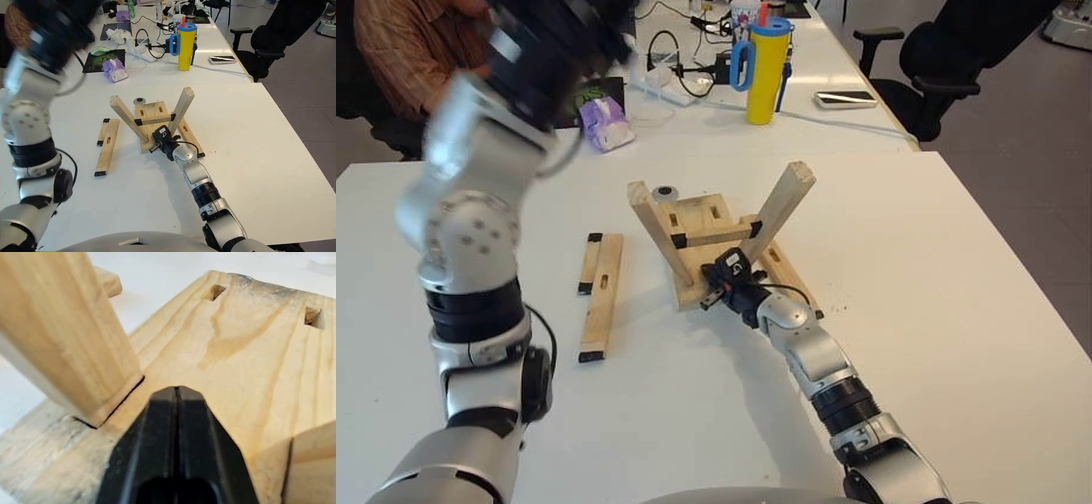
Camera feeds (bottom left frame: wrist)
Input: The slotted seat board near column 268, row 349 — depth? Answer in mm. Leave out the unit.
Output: 128
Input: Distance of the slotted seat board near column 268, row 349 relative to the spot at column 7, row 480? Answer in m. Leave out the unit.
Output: 0.147
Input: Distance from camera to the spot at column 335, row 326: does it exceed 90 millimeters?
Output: Yes
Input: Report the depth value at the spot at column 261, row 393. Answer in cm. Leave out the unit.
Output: 10.5
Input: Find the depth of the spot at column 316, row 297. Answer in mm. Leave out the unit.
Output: 179
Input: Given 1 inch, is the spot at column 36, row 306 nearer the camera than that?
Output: No
